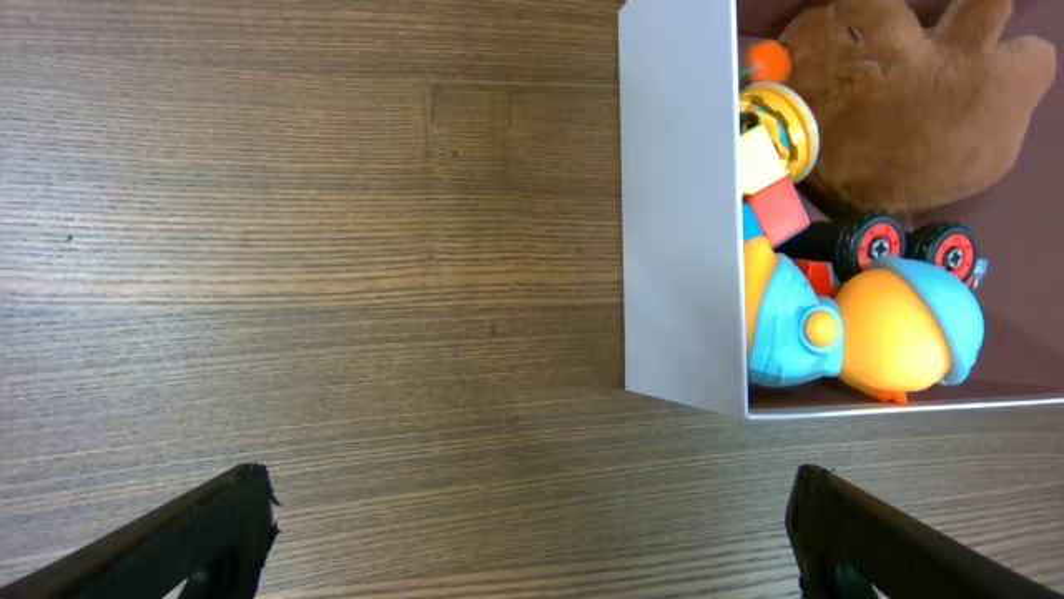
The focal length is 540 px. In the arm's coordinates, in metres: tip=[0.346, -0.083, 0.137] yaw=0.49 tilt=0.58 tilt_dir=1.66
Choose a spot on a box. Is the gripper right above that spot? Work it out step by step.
Box: at (685, 330)
Going straight down, the gripper lands at: (446, 400)
Error right in the picture ≈ 0.082 m
Error up in the picture ≈ 0.032 m
Picture right, in the arm's axes = (cos(yaw), sin(yaw)) = (cos(0.49), sin(0.49)) = (0.882, 0.471)
Picture up, in the arm's axes = (-sin(yaw), cos(yaw)) = (-0.471, 0.882)
Move = error right × picture right + error up × picture up = 0.082 × (0.882, 0.471) + 0.032 × (-0.471, 0.882) = (0.057, 0.067) m
Target = tip + move = (0.346, -0.083) + (0.057, 0.067) = (0.403, -0.016) m
Distance to move = √(0.057² + 0.067²) = 0.088 m
Lined up (within 0.02 m)? 0.088 ≥ 0.02, so no
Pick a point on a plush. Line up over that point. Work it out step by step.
Plush: at (921, 94)
Going straight down, the gripper lands at: (446, 400)
Error right in the picture ≈ 0.187 m
Error up in the picture ≈ 0.132 m
Picture right, in the arm's axes = (cos(yaw), sin(yaw)) = (cos(0.49), sin(0.49)) = (0.882, 0.471)
Picture up, in the arm's axes = (-sin(yaw), cos(yaw)) = (-0.471, 0.882)
Move = error right × picture right + error up × picture up = 0.187 × (0.882, 0.471) + 0.132 × (-0.471, 0.882) = (0.103, 0.205) m
Target = tip + move = (0.346, -0.083) + (0.103, 0.205) = (0.449, 0.122) m
Distance to move = √(0.103² + 0.205²) = 0.229 m
Lined up before moving (within 0.02 m)? 0.229 ≥ 0.02, so no
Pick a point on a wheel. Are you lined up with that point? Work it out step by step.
Wheel: at (943, 247)
Going straight down, the gripper lands at: (446, 400)
Error right in the picture ≈ 0.207 m
Error up in the picture ≈ 0.070 m
Picture right, in the arm's axes = (cos(yaw), sin(yaw)) = (cos(0.49), sin(0.49)) = (0.882, 0.471)
Picture up, in the arm's axes = (-sin(yaw), cos(yaw)) = (-0.471, 0.882)
Move = error right × picture right + error up × picture up = 0.207 × (0.882, 0.471) + 0.070 × (-0.471, 0.882) = (0.150, 0.159) m
Target = tip + move = (0.346, -0.083) + (0.150, 0.159) = (0.496, 0.076) m
Distance to move = √(0.150² + 0.159²) = 0.219 m
Lined up (within 0.02 m)? 0.219 ≥ 0.02, so no
